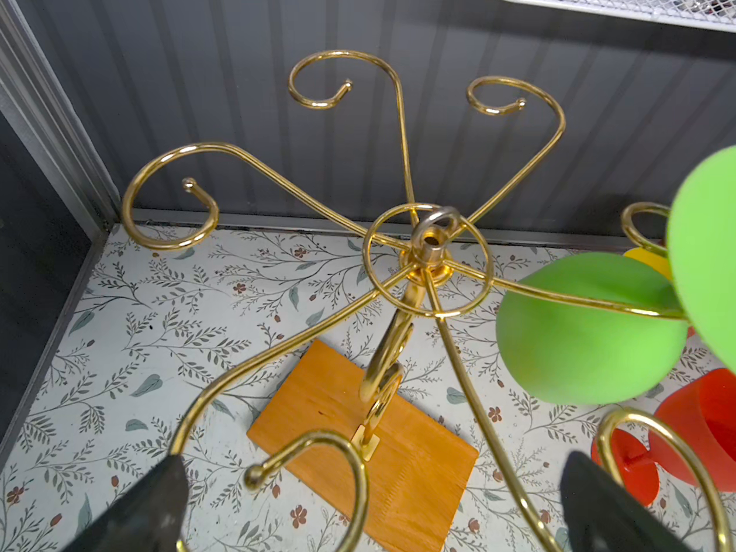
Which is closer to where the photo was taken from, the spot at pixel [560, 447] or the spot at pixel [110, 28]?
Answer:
the spot at pixel [110, 28]
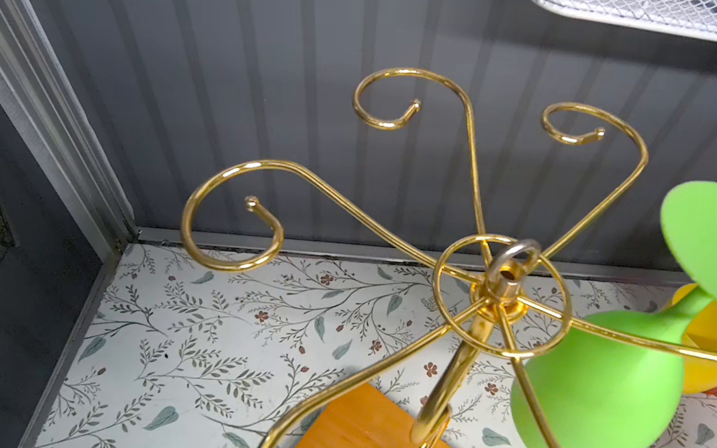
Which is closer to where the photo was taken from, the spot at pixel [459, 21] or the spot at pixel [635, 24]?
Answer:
the spot at pixel [635, 24]
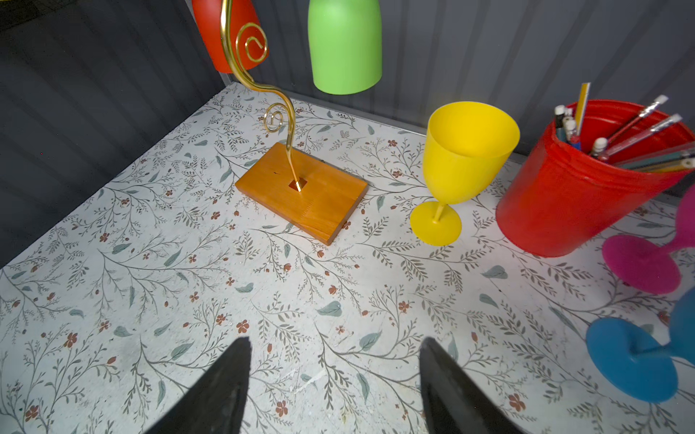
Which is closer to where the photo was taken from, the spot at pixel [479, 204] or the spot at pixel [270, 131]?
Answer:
the spot at pixel [479, 204]
